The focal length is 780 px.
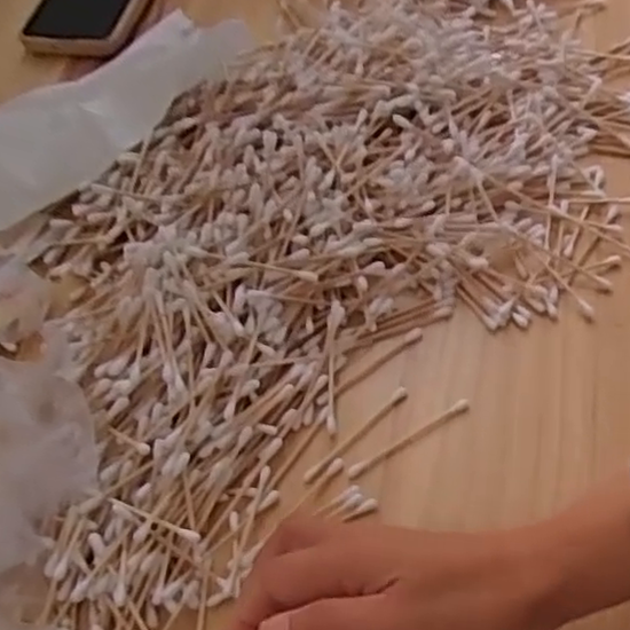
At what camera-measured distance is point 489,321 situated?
429 millimetres

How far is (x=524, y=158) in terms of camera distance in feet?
1.585

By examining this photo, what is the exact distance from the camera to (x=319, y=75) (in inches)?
21.15

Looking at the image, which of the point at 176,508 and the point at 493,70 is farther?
the point at 493,70

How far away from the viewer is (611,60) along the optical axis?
1.776ft

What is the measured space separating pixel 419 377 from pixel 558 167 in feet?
0.544

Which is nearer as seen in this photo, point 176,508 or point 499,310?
point 176,508

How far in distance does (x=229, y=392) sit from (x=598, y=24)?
0.394m

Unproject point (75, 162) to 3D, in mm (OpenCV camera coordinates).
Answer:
(-140, -86, 556)

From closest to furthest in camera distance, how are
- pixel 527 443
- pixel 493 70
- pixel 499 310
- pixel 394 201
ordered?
pixel 527 443, pixel 499 310, pixel 394 201, pixel 493 70

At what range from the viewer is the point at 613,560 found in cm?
24.5

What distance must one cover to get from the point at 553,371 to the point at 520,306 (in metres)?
0.048

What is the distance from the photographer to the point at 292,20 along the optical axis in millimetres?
662

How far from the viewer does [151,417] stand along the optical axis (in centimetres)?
41.3

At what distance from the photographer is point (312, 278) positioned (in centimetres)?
44.6

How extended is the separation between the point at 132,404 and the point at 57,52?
1.216ft

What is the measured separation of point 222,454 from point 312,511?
0.179 feet

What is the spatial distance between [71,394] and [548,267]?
0.865 ft

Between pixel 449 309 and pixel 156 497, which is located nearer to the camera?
pixel 156 497

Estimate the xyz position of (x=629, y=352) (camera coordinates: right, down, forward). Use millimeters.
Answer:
(165, 18, 391)

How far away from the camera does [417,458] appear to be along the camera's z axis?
38.2 cm

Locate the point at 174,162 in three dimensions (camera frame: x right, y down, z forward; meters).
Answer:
(-0.080, -0.088, 0.544)

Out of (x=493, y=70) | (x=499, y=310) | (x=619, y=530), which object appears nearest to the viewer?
(x=619, y=530)
